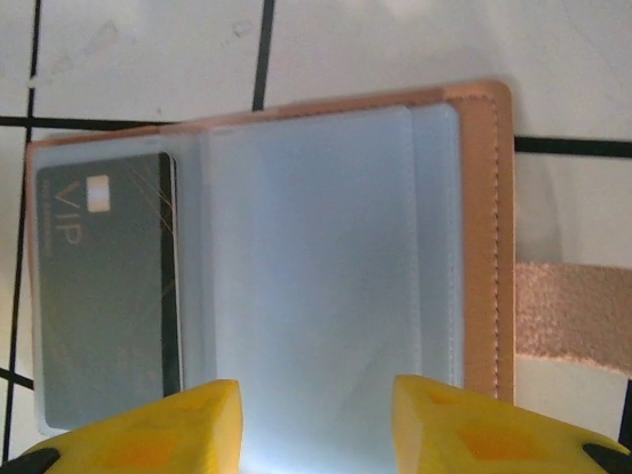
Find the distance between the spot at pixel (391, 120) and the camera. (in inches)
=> 4.3 inches
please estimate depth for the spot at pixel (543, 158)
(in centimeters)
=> 10.2 centimeters
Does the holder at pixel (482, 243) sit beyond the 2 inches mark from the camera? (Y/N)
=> Y
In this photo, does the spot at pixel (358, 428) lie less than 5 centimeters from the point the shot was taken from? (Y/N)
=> N
